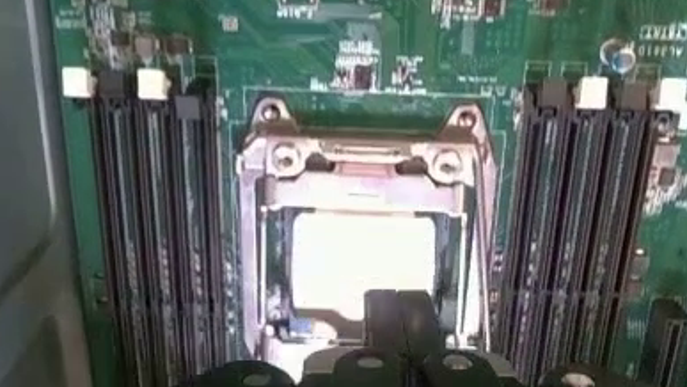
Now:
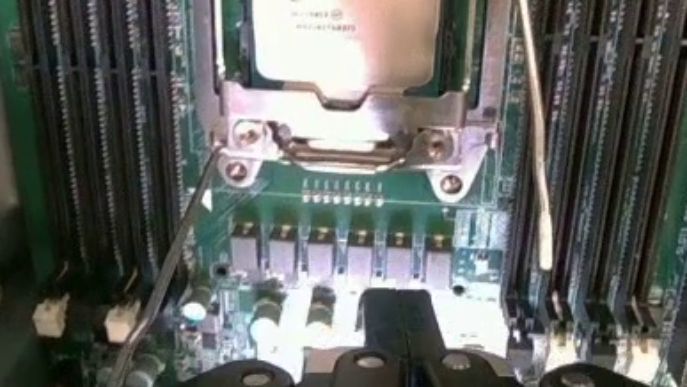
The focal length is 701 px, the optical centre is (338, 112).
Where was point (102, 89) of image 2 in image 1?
[168, 319]
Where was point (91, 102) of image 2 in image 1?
[160, 329]
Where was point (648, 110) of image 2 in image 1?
[591, 335]
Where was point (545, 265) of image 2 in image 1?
out of view
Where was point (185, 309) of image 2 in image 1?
out of view
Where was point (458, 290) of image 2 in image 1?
out of view
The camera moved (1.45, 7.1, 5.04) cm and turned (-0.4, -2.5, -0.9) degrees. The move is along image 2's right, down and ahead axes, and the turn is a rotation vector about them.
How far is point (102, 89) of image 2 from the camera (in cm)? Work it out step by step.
Match in image 1: (168, 319)
Lens distortion: small
With the camera's turn undone = (168, 319) rotated by (0.4, 2.5, 0.9) degrees = (197, 309)
Disparity in y = 309 - 89 = 220 px
Pixels from centre = 309 - 112 = 197 px
Depth = (focal length · move down - pixels from centre · move ahead) / disparity = (701 · 7.1 - 197 · 5.04) / 220 = (4977.1 - 992.88) / 220 = 3984.22 / 220 = 18.1 cm
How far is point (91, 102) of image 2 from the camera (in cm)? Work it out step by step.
Match in image 1: (160, 329)
Lens distortion: small
With the camera's turn undone = (160, 329) rotated by (0.4, 2.5, 0.9) degrees = (189, 319)
Disparity in y = 319 - 102 = 217 px
Pixels from centre = 319 - 112 = 207 px
Depth = (focal length · move down - pixels from centre · move ahead) / disparity = (701 · 7.1 - 207 · 5.04) / 217 = (4977.1 - 1043.28) / 217 = 3933.82 / 217 = 18.1 cm
